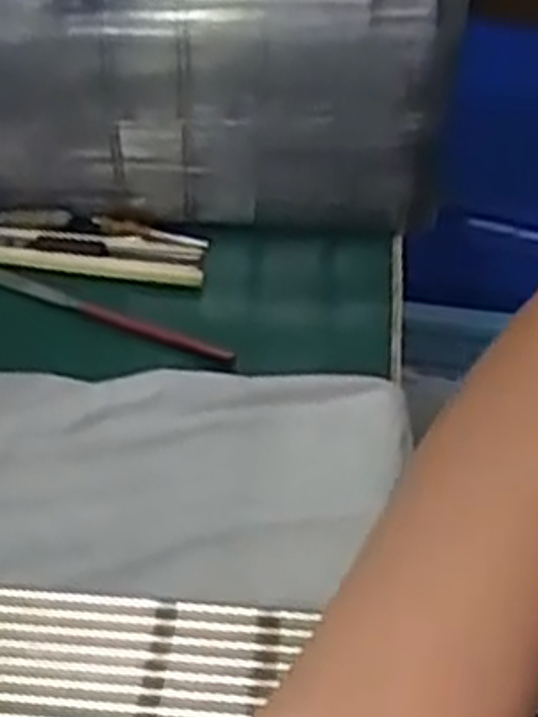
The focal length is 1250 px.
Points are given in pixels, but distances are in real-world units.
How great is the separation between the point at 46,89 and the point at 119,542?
0.588ft

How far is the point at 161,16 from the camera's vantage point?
0.454 m

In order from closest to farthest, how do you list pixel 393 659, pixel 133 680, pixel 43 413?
pixel 393 659
pixel 133 680
pixel 43 413

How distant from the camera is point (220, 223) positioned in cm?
50.8

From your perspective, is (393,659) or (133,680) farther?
(133,680)

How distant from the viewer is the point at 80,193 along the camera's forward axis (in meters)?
0.499

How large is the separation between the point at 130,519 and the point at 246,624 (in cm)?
5.5

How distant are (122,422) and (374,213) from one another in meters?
0.145

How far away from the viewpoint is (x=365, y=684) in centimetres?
28.8

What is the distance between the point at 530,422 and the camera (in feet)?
1.084

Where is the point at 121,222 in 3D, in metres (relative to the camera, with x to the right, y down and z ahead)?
(-0.060, -0.055, 0.508)

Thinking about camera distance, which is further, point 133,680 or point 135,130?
point 135,130

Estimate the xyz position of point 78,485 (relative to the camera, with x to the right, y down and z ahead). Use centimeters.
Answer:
(-6.2, 4.1, 39.8)

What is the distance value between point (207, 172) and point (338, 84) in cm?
6.1

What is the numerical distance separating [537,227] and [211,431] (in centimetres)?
93.2

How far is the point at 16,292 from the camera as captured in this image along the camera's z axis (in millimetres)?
477

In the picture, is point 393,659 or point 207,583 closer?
point 393,659

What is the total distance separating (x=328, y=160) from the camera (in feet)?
1.586

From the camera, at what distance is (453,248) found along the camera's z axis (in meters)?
1.322

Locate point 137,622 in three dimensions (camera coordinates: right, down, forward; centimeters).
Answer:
(-3.8, 7.7, 36.0)

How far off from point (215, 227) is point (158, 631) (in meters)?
0.198

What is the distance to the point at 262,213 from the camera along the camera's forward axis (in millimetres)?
503

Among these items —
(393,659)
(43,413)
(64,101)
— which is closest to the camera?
(393,659)
